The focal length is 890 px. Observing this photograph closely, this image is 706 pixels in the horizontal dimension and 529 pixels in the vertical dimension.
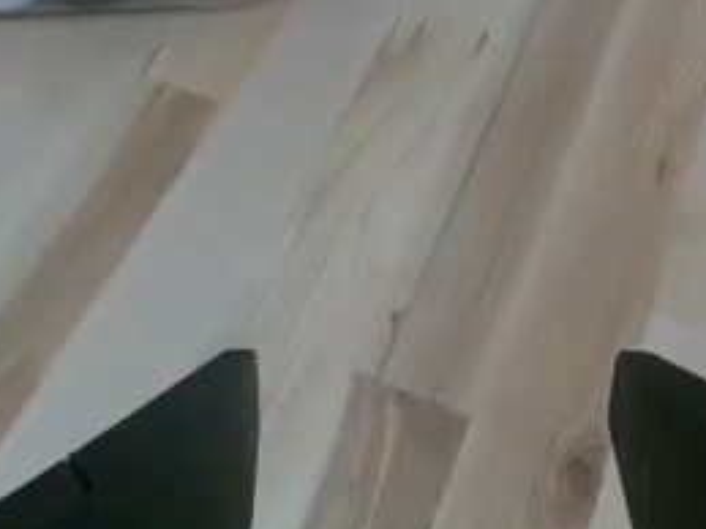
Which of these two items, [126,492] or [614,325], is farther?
[614,325]

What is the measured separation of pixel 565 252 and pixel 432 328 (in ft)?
0.187

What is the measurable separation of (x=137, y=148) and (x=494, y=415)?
16.5cm

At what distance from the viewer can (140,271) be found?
30.7 cm

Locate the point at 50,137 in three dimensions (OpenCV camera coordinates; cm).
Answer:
(-11.5, -4.9, 33.8)

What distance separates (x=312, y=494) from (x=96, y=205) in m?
0.132

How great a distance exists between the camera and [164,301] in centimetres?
30.1

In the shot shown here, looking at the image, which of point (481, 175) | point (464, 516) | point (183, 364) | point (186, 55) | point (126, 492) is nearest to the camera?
point (126, 492)

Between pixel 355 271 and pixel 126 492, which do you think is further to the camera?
pixel 355 271

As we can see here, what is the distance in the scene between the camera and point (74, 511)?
65 millimetres

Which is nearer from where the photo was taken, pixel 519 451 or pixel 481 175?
pixel 519 451

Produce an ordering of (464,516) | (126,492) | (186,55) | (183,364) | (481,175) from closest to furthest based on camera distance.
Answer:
(126,492) → (464,516) → (183,364) → (481,175) → (186,55)

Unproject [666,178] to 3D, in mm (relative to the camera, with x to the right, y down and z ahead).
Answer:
(118, -32, 327)

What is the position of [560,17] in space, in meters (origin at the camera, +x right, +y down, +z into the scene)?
(0.088, -0.105, 0.371)

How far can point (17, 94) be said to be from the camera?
0.350 m

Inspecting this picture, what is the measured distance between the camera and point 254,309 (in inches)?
11.79

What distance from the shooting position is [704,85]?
0.350 metres

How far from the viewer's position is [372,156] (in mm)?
333

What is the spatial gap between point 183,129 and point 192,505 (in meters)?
0.281

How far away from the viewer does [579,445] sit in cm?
27.4

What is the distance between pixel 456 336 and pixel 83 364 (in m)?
0.122

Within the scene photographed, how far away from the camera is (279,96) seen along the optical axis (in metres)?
0.349

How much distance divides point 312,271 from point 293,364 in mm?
35
